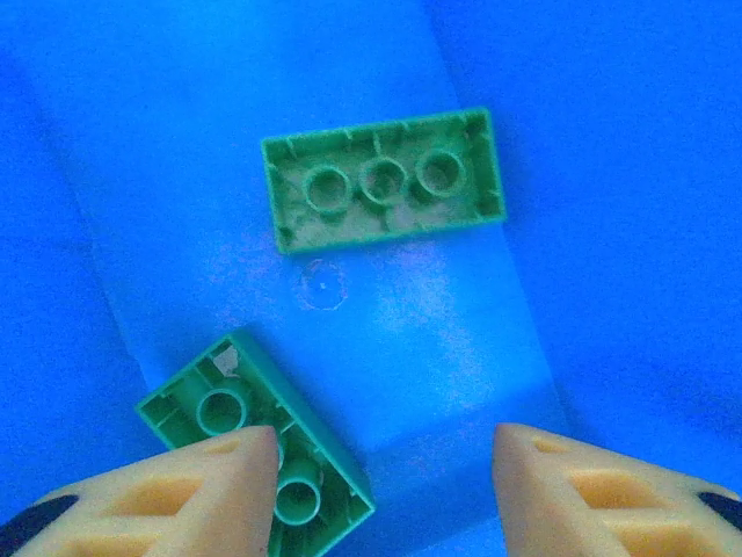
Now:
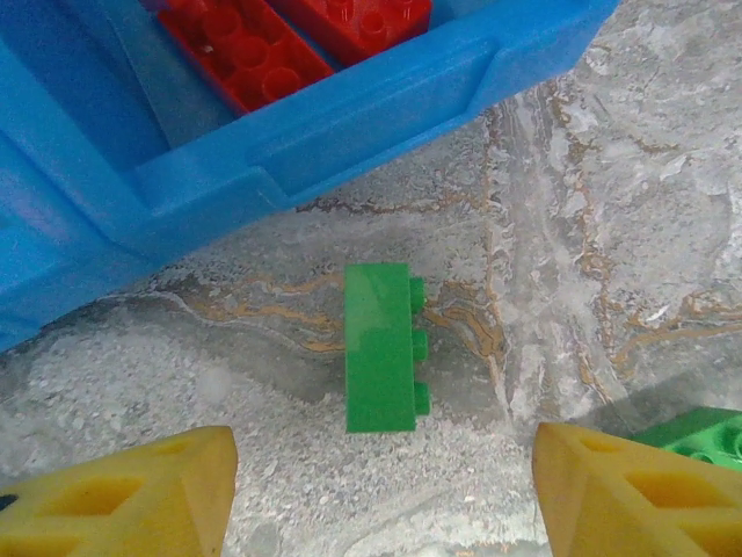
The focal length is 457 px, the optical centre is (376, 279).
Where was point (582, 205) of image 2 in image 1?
out of view
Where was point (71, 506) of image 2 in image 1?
on the gripper
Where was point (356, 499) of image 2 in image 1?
out of view
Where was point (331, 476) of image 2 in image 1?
out of view
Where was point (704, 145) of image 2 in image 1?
out of view
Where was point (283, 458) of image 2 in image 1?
out of view
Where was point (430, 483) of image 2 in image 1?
out of view
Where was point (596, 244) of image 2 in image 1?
out of view
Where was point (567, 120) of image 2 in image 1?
out of view
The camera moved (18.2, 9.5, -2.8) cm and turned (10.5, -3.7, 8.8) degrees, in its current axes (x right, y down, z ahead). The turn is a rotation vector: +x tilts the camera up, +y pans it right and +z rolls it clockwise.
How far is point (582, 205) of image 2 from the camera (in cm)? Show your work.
Same point in image 1: out of view, so can't triangulate
Depth ≈ 17.1 cm
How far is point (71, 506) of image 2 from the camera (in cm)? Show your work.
Same point in image 1: it moves with the camera, so can't triangulate
Depth ≈ 6.7 cm
